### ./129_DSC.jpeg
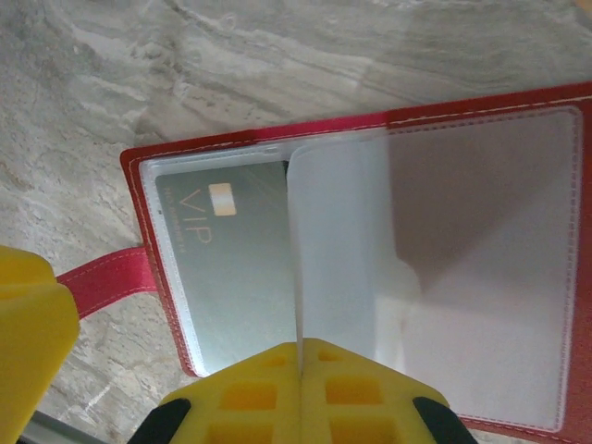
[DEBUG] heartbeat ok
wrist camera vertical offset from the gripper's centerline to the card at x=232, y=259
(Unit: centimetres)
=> 0.3 centimeters up
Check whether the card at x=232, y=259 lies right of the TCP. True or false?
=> False
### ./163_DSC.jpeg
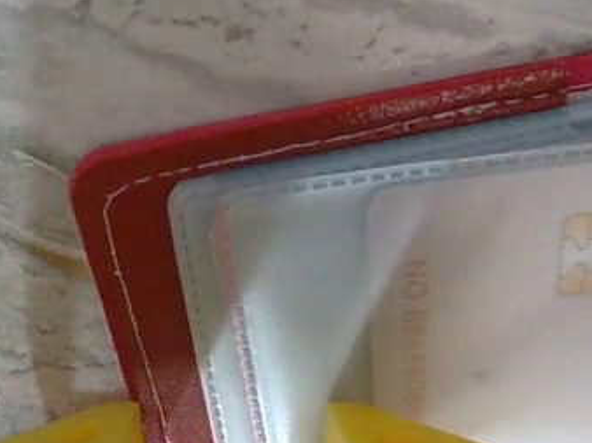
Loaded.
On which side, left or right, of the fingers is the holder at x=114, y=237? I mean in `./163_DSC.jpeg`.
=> Left
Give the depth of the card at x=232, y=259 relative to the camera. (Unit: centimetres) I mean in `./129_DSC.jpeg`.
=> 13.2 centimeters
